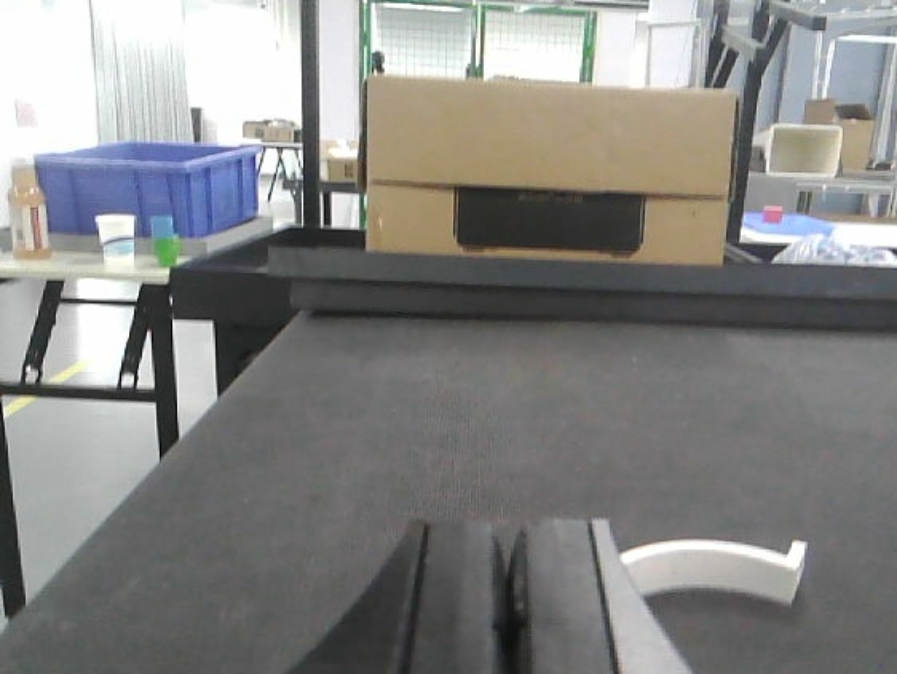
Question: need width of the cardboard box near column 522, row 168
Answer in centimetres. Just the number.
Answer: 21.4

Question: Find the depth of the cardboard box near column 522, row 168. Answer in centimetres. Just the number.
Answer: 96.5

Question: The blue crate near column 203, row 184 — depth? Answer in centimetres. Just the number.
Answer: 154.7

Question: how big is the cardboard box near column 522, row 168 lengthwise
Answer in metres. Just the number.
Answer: 0.450

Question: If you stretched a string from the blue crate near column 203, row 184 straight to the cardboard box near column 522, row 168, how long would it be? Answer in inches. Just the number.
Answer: 33.3

